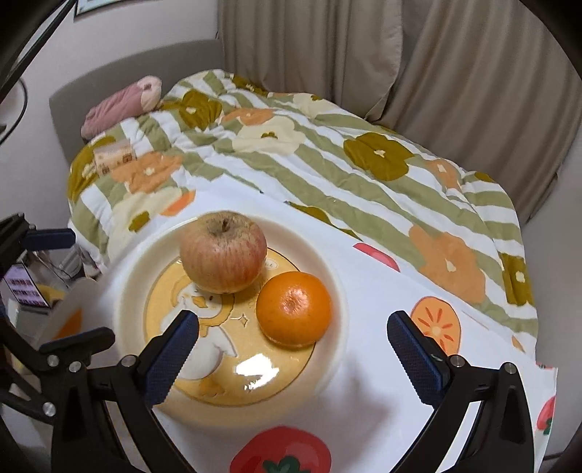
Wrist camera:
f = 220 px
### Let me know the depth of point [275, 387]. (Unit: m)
0.152

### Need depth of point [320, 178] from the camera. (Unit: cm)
63.3

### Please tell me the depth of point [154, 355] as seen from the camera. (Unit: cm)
6.7

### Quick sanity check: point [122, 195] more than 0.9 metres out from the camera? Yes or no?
No

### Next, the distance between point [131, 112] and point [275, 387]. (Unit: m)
1.004

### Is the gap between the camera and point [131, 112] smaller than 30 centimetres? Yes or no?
No

